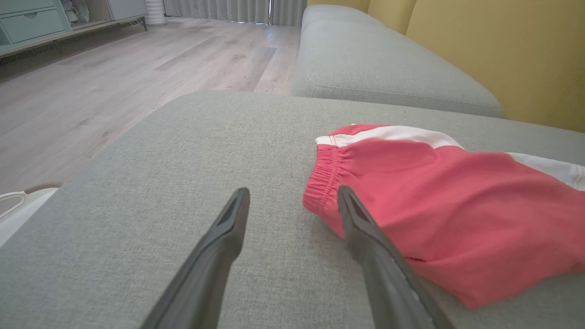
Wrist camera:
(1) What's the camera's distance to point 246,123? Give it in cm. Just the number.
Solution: 30.4
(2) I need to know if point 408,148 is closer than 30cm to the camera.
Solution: Yes
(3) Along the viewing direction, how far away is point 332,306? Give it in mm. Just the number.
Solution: 143
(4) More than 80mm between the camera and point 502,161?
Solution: Yes
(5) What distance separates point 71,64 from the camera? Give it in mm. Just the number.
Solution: 1507
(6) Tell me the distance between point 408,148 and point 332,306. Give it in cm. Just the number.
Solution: 13.5
